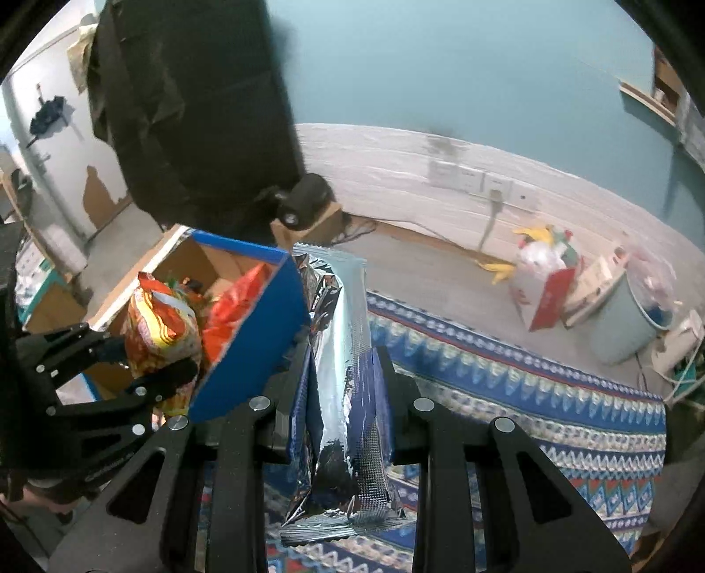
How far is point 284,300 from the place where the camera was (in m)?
0.326

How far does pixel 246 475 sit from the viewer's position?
1.89 inches

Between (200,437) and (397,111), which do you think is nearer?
(200,437)

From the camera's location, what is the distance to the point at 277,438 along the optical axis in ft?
0.215

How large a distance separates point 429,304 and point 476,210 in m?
0.334

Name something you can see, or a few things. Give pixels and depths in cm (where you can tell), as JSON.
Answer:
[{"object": "cloth", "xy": [528, 396], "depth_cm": 25.9}, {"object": "box", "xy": [250, 326], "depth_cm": 27.3}, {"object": "silver foil packet", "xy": [341, 375], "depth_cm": 10.2}, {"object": "chip bag", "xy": [161, 326], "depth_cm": 12.3}, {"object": "pale blue bucket", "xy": [625, 321]}]

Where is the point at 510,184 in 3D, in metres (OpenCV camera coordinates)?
(0.477, -0.284, 0.621)

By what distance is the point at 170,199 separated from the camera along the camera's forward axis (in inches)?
26.93

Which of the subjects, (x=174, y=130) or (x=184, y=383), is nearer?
(x=184, y=383)

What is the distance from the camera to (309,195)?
0.928 meters

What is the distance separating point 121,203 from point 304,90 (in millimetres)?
2169

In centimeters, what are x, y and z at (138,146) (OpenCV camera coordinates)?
(-57.9, -39.6, 53.9)

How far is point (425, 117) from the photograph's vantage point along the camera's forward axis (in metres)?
0.626

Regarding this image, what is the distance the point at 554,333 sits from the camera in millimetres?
650

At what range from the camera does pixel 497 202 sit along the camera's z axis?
0.687 m

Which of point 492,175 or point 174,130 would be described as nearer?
point 174,130

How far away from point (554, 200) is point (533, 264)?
0.764 feet

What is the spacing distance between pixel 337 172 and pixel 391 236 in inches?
12.42
